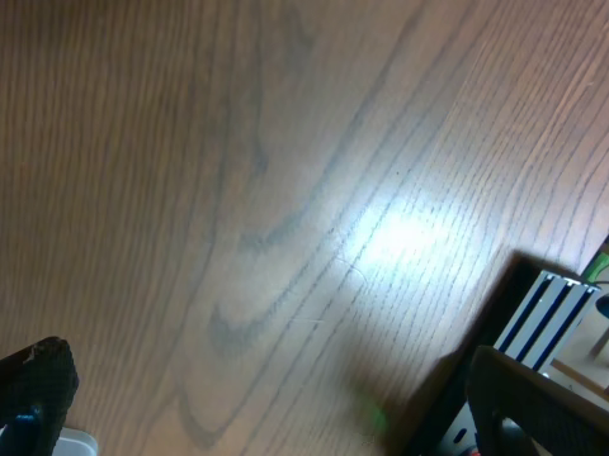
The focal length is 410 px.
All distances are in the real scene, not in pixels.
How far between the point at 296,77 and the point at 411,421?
29.8 cm

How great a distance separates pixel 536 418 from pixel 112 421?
31.2cm

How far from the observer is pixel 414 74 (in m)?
0.255

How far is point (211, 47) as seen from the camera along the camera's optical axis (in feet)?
0.729

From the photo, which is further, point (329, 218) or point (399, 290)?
point (399, 290)

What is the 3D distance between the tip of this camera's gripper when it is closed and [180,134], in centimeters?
17.8

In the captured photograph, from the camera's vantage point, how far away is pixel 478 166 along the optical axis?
0.288 m

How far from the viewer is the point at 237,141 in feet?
0.802

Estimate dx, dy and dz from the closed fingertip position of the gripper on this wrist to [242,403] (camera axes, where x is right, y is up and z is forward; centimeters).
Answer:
(-3.9, -10.3, 22.4)

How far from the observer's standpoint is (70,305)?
258 mm

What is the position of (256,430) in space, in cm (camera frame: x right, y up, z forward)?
(-3.9, -16.5, 33.3)

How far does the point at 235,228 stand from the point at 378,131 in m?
0.110

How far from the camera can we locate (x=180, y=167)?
24.2cm

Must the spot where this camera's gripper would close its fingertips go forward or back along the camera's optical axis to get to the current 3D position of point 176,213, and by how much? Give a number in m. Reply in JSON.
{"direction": "forward", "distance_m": 0.157}

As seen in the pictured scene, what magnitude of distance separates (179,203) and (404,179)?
147 millimetres

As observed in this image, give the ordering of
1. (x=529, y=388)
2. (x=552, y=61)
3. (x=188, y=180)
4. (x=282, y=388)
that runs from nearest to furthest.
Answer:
1. (x=529, y=388)
2. (x=188, y=180)
3. (x=552, y=61)
4. (x=282, y=388)

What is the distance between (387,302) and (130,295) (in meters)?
0.184

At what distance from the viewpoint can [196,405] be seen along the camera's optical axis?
1.017 feet

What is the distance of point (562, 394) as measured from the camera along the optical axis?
0.074m

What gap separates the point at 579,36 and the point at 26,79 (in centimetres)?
32.8

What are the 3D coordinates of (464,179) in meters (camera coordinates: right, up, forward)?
(0.108, 0.033, 0.289)

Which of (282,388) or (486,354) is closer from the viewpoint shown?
(486,354)

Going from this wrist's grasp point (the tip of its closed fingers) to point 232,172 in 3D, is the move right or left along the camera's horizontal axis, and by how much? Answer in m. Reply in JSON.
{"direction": "left", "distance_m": 0.035}

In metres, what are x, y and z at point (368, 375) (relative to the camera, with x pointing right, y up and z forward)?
(0.051, -0.118, 0.336)

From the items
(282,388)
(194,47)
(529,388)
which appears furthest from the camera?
(282,388)

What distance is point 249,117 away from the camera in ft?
0.790
